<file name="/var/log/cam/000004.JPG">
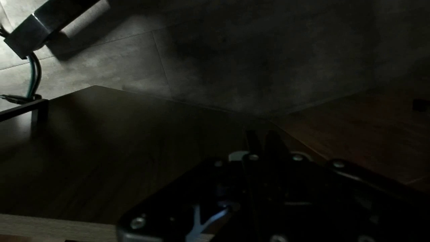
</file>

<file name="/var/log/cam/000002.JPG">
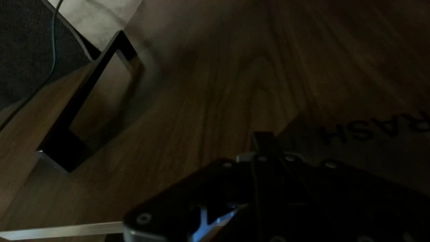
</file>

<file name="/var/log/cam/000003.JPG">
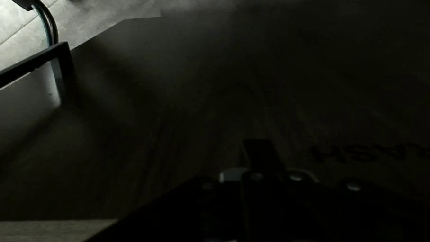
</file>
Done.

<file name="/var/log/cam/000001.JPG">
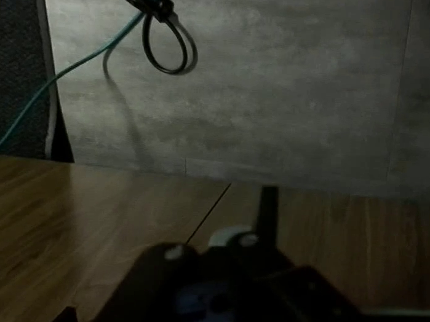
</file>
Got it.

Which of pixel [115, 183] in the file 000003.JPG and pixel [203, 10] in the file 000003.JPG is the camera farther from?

Pixel [203, 10] in the file 000003.JPG

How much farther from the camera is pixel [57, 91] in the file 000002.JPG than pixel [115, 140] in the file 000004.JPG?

54.4cm

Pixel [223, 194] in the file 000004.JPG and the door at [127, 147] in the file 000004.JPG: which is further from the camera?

The door at [127, 147] in the file 000004.JPG

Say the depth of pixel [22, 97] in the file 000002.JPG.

129.6cm

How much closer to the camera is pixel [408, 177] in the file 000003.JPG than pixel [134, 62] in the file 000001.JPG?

85.1cm

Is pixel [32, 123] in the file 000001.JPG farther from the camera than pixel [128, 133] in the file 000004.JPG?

Yes

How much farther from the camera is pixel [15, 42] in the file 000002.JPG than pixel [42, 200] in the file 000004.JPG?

86.0cm

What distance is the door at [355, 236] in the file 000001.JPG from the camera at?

72.4cm

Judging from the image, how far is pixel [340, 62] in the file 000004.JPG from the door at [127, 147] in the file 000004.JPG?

98.3cm

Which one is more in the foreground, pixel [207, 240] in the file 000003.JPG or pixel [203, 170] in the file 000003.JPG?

Pixel [207, 240] in the file 000003.JPG

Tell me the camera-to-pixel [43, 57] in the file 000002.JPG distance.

114.3cm

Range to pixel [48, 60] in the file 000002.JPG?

115.1cm

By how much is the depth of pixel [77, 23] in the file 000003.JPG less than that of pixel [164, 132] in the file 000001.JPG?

17.0cm

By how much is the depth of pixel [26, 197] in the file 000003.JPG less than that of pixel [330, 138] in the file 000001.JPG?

74.1cm

